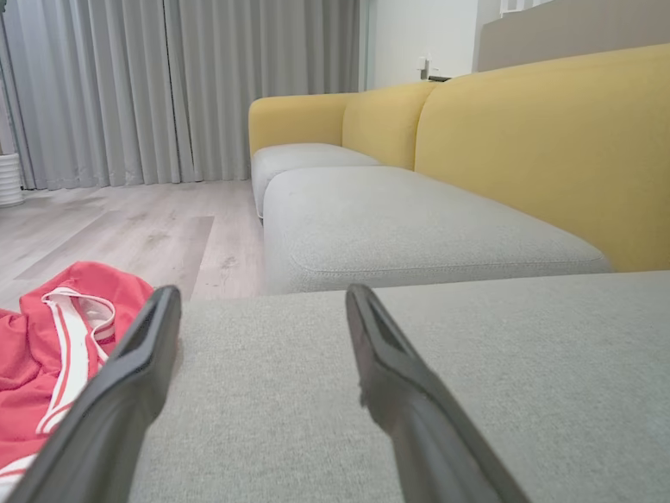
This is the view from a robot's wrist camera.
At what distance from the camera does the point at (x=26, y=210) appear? 255.9 cm
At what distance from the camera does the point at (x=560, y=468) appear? 25.4 cm
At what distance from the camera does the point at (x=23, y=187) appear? 325.0 cm
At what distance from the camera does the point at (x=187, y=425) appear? 26.4 cm
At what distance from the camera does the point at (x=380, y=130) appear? 212.3 cm
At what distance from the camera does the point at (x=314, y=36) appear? 351.2 cm
